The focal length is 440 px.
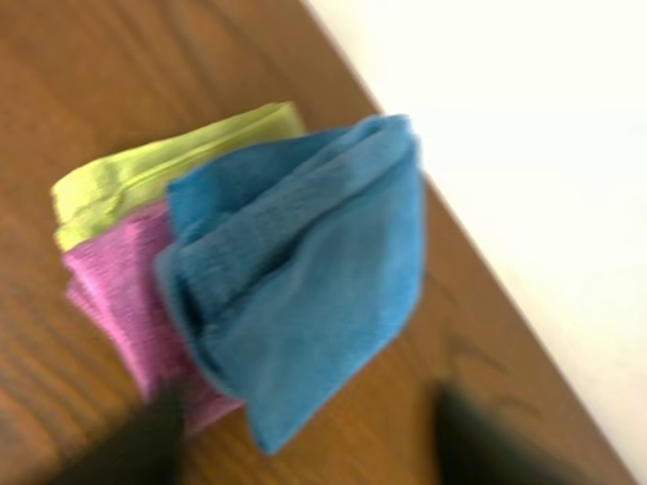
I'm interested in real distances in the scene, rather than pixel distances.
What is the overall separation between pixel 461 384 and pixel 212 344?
32.1 cm

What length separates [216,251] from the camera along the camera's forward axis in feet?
0.561

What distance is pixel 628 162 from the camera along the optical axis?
34.7 centimetres

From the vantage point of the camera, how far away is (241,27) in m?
0.313

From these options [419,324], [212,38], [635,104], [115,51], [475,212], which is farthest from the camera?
[475,212]

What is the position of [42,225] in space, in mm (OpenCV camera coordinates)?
(-151, -9, 227)

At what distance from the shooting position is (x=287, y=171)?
207mm

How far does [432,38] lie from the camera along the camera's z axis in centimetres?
35.1

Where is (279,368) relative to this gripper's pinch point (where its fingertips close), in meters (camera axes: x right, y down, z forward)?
(-0.015, 0.022, 0.098)

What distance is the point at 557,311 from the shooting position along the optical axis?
0.482m

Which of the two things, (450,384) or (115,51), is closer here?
(115,51)

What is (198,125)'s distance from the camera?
0.286 metres

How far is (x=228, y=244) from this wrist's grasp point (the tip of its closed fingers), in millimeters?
92

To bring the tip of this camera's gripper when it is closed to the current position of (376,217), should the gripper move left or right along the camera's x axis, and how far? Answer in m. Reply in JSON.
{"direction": "right", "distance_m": 0.031}

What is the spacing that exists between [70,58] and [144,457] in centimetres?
24.8

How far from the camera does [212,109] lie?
0.293 meters

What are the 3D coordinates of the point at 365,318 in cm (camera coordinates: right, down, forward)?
(2.1, 3.8, 22.2)

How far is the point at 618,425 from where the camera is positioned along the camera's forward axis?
564 mm

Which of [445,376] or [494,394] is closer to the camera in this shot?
[445,376]

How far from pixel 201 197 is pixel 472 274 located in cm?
33.8

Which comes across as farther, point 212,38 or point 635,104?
point 635,104

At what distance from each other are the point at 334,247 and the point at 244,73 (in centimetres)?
17.5

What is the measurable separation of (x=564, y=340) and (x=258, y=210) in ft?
1.512

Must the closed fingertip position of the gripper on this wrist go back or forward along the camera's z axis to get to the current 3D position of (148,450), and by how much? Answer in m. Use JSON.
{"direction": "back", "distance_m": 0.018}

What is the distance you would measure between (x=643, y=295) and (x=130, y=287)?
45.4 cm

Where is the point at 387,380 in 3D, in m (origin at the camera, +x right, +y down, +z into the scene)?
(0.053, 0.115, 0.366)

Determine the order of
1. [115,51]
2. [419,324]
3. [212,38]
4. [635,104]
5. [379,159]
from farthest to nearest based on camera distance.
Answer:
[419,324]
[635,104]
[212,38]
[115,51]
[379,159]
